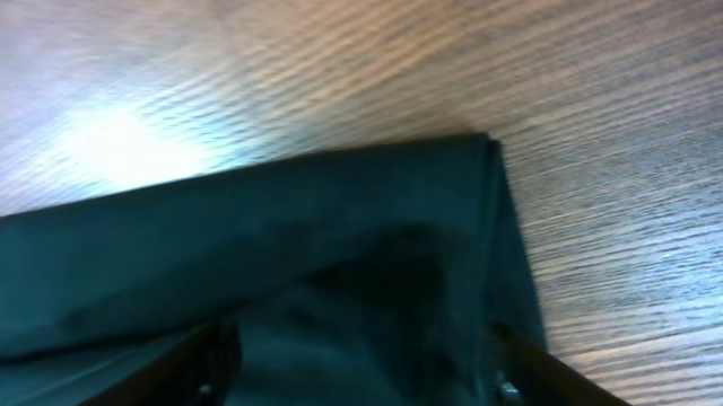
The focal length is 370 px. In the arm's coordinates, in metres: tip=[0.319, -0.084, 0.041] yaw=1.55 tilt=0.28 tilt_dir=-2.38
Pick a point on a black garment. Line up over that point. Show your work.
Black garment: at (347, 248)
Where the gripper would land: (383, 263)
Offset right in the picture ≈ -0.015 m
Offset up in the picture ≈ 0.005 m
Picture right, in the arm's axes = (cos(yaw), sin(yaw)) = (cos(1.55), sin(1.55)) = (0.021, 1.000)
Picture up, in the arm's axes = (-sin(yaw), cos(yaw)) = (-1.000, 0.021)
Move = offset right · picture right + offset up · picture up = -0.015 · (0.021, 1.000) + 0.005 · (-1.000, 0.021) = (-0.005, -0.015) m
Target = tip + move = (0.319, -0.084) + (-0.005, -0.015) = (0.314, -0.099) m
Length of the move = √((-0.005)² + (-0.015)²) = 0.016 m
Lined up to begin with (within 0.02 m)? 0.016 < 0.02, so yes
